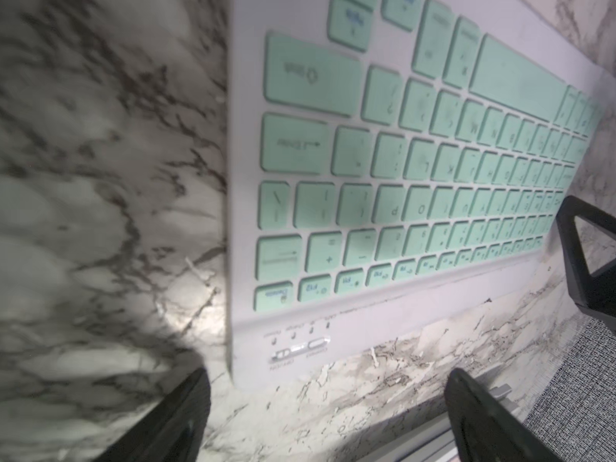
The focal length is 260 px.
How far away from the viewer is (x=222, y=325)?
0.305 feet

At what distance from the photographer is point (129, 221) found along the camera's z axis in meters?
0.07

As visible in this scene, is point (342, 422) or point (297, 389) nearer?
point (297, 389)

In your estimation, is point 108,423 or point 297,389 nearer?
point 108,423

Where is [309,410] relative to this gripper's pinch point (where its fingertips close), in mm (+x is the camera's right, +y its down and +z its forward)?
(-5, 38, 43)

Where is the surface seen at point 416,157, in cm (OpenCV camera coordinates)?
(4.4, -2.8, 10.2)

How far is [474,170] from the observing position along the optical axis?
0.405 ft

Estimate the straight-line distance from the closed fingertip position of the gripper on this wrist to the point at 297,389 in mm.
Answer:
40

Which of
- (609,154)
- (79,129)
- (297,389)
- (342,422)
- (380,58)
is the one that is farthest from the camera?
(609,154)

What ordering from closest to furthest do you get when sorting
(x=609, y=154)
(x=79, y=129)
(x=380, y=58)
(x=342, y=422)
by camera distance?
1. (x=79, y=129)
2. (x=380, y=58)
3. (x=342, y=422)
4. (x=609, y=154)

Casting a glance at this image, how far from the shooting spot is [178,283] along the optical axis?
0.265ft

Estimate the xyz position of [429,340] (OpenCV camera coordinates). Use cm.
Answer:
(8.5, 7.2, 17.5)

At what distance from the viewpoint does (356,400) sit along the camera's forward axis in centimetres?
15.7

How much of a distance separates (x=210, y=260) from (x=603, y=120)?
0.927ft

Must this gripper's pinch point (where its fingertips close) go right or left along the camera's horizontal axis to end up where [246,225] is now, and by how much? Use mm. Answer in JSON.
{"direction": "left", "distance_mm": 25}

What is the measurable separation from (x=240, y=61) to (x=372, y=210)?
0.06 metres

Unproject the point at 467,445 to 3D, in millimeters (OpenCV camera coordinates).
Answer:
(50, 63, 77)

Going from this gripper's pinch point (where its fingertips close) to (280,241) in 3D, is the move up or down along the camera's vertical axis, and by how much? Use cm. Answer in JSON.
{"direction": "up", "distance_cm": 4.9}

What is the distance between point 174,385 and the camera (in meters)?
0.09

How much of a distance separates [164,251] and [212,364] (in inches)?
1.80

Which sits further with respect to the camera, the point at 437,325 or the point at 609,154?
the point at 609,154

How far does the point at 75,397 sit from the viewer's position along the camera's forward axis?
0.08 metres

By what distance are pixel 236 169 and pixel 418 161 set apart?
0.07m

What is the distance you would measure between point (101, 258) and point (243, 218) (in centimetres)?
3.6

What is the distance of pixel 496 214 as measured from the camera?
14.8 centimetres

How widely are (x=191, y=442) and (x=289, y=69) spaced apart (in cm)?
11.1

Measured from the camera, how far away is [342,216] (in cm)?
9.6
